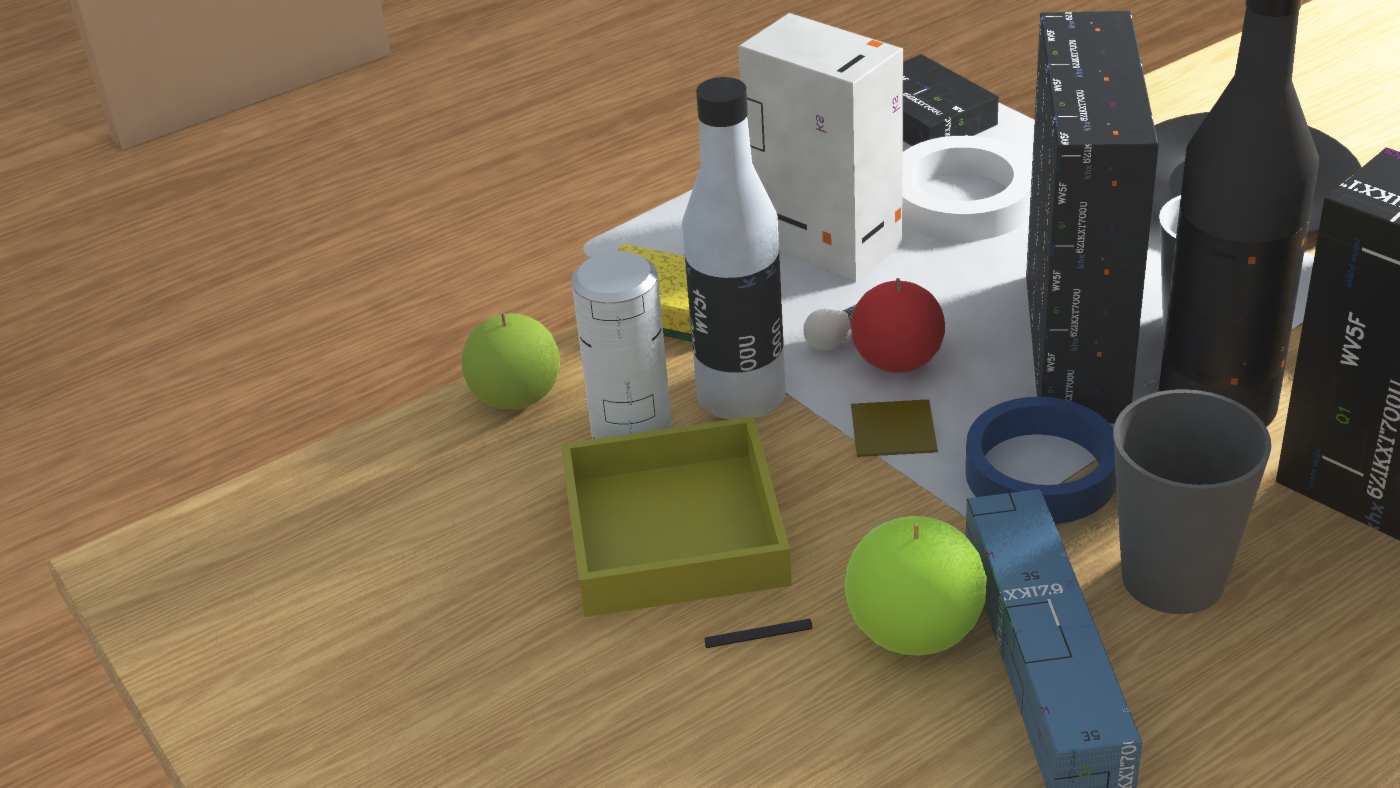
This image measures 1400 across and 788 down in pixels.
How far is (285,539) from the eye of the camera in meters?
1.17

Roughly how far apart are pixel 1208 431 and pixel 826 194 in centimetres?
36.0

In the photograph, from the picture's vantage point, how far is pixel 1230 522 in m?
1.01

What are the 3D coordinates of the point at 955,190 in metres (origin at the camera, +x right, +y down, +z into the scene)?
(0.196, -0.156, 1.426)

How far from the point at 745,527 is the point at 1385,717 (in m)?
0.38

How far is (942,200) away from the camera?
1.37m

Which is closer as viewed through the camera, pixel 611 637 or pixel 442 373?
pixel 611 637

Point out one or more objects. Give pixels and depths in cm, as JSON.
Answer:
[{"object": "box", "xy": [1089, 208], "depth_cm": 109.8}, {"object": "cup", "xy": [1181, 519], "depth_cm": 100.9}]

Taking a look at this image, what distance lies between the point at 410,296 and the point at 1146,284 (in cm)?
183.0

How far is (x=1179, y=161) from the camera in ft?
4.69

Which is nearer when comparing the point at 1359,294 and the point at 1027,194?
the point at 1359,294

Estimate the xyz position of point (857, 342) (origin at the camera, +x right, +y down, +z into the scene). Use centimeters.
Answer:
(10.5, -3.4, 123.8)

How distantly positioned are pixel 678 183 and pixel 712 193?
2.06m

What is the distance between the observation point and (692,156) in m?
3.25

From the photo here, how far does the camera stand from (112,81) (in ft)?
10.85

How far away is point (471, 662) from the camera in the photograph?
1.07 meters

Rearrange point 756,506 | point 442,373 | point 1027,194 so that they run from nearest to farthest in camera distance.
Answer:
point 756,506 → point 1027,194 → point 442,373

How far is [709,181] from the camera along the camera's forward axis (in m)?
1.13
